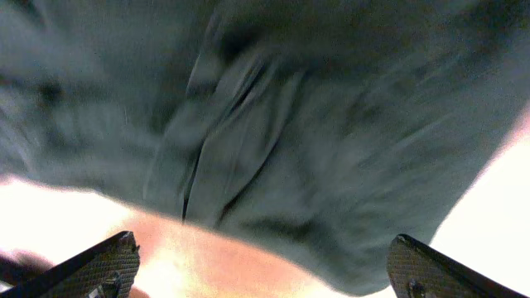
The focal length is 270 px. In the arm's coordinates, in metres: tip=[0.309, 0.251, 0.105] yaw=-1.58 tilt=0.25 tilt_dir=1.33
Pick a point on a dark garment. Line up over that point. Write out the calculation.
Dark garment: at (295, 122)
Where the gripper would land: (300, 140)
Error right in the picture ≈ -0.004 m
Error up in the picture ≈ 0.013 m
Picture right, in the arm's axes = (cos(yaw), sin(yaw)) = (cos(-1.58), sin(-1.58)) = (-0.009, -1.000)
Picture up, in the arm's axes = (-sin(yaw), cos(yaw)) = (1.000, -0.009)
Move = error right · picture right + error up · picture up = -0.004 · (-0.009, -1.000) + 0.013 · (1.000, -0.009) = (0.013, 0.004) m
New position = tip + move = (0.309, 0.251) + (0.013, 0.004) = (0.322, 0.255) m
Length of the move = √(0.013² + 0.004²) = 0.014 m
Lined up to begin with (within 0.02 m)? 0.014 < 0.02, so yes
